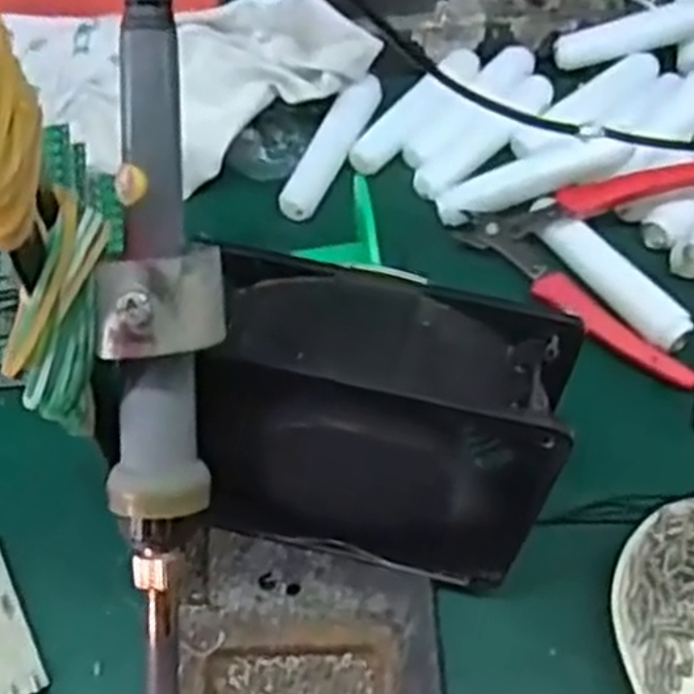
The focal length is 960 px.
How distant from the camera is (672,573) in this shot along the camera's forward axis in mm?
353

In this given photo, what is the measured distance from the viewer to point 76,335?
20.0 centimetres

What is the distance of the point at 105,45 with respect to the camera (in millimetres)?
483

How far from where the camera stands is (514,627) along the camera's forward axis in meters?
0.353

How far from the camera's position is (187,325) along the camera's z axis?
0.206 metres

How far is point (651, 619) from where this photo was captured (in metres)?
0.346

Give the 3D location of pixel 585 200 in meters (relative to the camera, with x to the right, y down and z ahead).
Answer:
(0.105, -0.065, 0.434)

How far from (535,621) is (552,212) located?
18.2 cm

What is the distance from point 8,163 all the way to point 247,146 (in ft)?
0.938

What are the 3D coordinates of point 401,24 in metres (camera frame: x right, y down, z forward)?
(0.027, -0.163, 0.491)

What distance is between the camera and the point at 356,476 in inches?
12.24

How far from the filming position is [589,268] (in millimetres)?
426

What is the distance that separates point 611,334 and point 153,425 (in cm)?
24.9

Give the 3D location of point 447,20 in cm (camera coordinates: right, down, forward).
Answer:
(5.1, -16.6, 49.4)

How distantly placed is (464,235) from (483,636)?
0.181 m

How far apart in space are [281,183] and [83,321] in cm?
26.4

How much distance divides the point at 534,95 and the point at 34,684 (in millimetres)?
349

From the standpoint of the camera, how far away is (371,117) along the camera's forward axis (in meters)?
0.480
